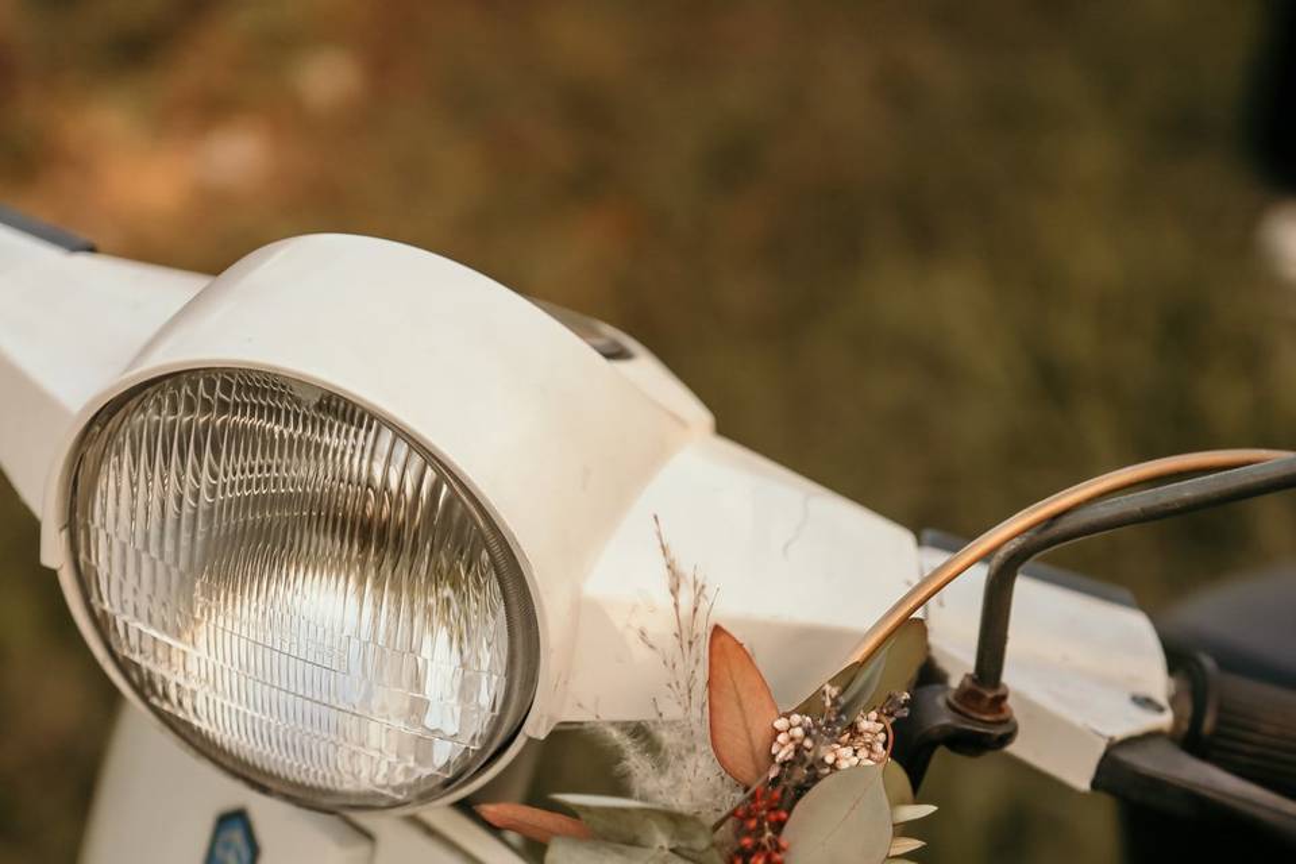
the depth at the dried brown leaf at (739, 710)? I need it in meters.
Answer: 0.589 m or so.
I need the actual distance from the headlight glass lens at (301, 587) to the dried brown leaf at (739, 710), not the on-screen one. I need it in meters.
Answer: Best guess: 0.141 m.
What's the z-distance of the point at (38, 427) from the camera? I need it in meters.
Answer: It's 0.667 m away.
is the chrome headlight rim closer than 0.8 m to the camera
Answer: yes
